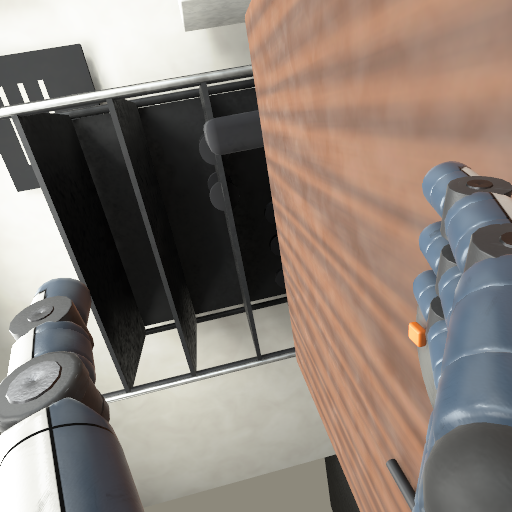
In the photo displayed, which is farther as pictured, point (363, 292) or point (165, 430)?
point (165, 430)

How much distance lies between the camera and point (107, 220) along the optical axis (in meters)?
2.60

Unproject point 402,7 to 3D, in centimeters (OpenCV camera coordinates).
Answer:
(8.4, -14.2, 19.3)

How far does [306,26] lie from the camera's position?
0.34m

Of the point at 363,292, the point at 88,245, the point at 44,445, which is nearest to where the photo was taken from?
the point at 44,445

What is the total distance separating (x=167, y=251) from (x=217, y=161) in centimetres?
76.5

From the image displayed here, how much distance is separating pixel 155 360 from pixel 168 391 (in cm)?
43.1

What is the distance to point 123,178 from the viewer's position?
8.241 feet

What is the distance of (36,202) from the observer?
108.36 inches

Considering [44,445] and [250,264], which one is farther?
[250,264]

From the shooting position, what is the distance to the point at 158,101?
233.0 cm

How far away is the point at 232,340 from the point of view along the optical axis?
3535mm

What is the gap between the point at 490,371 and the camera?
0.150 ft

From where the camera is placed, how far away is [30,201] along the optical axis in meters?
2.74

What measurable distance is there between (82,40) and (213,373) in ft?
8.36

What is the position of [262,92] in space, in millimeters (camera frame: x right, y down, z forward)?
(12, -300, 617)

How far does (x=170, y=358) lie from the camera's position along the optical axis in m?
3.49

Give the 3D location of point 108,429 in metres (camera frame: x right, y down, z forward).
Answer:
(-0.034, 0.040, 0.078)

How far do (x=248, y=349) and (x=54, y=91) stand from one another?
2.84 metres

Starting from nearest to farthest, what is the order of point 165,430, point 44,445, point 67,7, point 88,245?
point 44,445
point 88,245
point 67,7
point 165,430

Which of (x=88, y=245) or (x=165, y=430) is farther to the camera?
(x=165, y=430)

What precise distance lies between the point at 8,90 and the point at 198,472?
4.35 m

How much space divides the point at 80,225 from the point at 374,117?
2.16 meters
